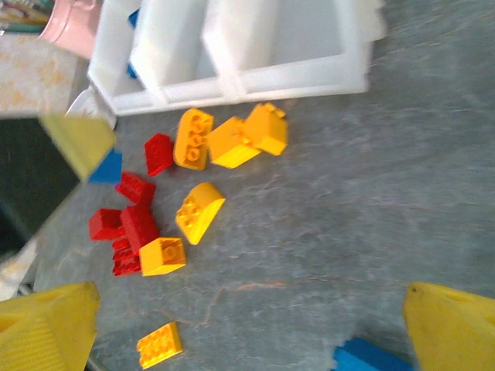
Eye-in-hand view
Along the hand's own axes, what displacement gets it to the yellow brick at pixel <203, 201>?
Left 4.9 centimeters, down 8.2 centimeters, forward 20.6 centimeters.

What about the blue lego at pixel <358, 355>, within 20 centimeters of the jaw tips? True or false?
True.

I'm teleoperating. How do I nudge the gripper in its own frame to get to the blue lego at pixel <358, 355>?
Right 6.8 centimeters, down 11.0 centimeters, forward 5.5 centimeters.

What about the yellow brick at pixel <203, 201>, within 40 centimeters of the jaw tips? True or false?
True.

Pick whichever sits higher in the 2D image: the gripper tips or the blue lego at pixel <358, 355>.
The gripper tips.

